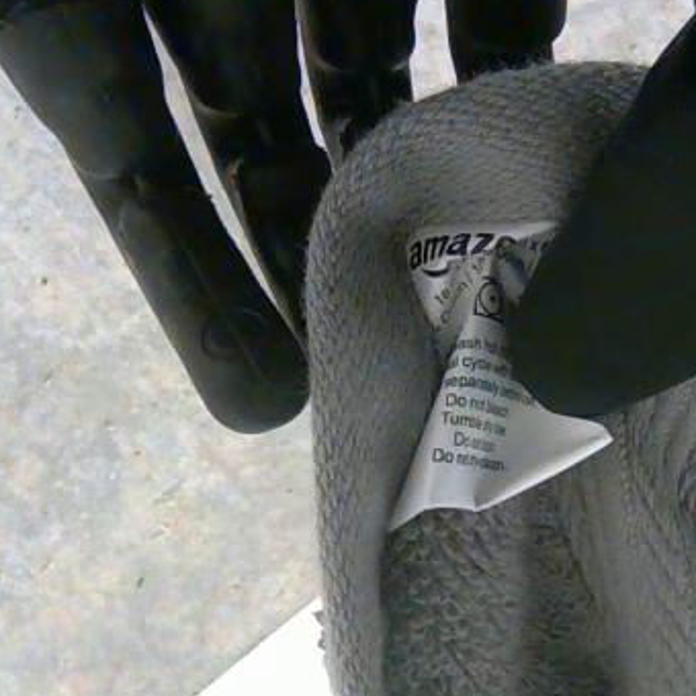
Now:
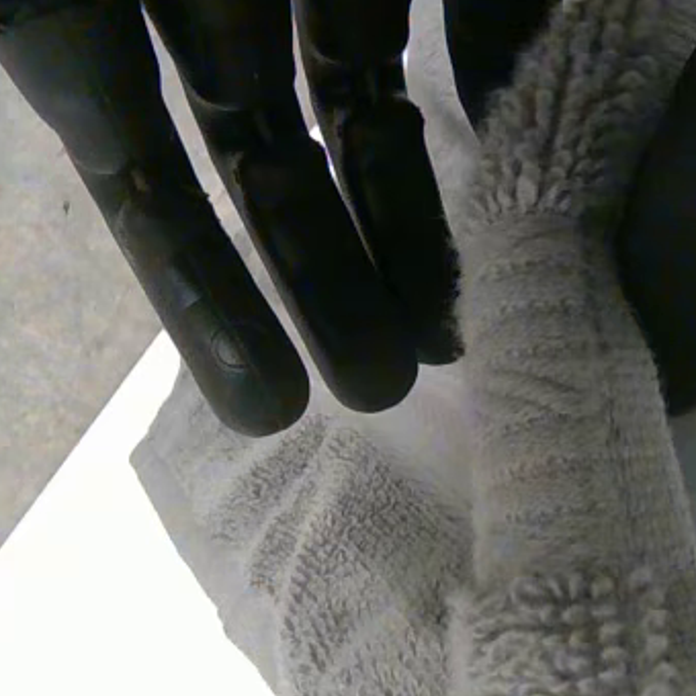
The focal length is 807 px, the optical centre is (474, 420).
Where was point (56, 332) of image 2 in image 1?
[86, 693]
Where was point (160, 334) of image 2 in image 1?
out of view
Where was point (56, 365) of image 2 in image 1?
out of view
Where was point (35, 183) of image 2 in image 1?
[122, 557]
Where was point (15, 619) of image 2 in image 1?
out of view
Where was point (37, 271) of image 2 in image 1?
[92, 634]
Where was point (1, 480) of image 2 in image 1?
out of view
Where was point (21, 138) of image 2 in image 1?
[125, 517]
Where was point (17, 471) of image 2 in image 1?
out of view
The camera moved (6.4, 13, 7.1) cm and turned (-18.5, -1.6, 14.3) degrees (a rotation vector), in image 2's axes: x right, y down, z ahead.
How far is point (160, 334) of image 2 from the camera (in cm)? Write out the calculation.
In image 1: out of view, so can't triangulate
Estimated depth ~ 60.5 cm
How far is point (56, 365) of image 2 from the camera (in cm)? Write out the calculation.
In image 1: out of view, so can't triangulate
Estimated depth ~ 57.6 cm
